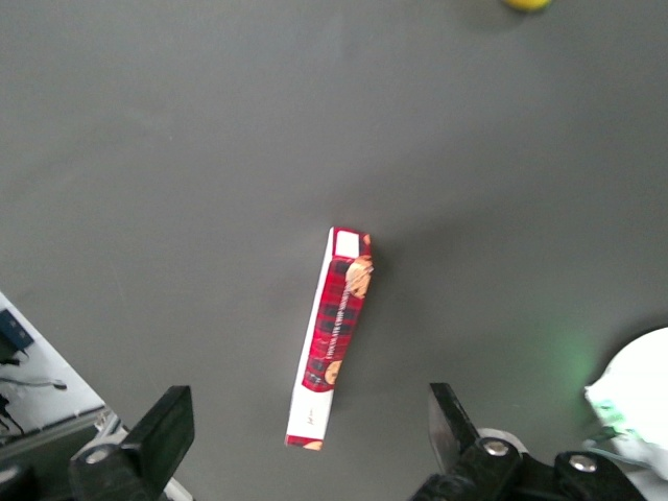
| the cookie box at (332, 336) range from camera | 38.5 cm |
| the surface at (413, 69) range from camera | 37.4 cm |
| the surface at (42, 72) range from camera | 36.7 cm |
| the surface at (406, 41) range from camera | 36.4 cm |
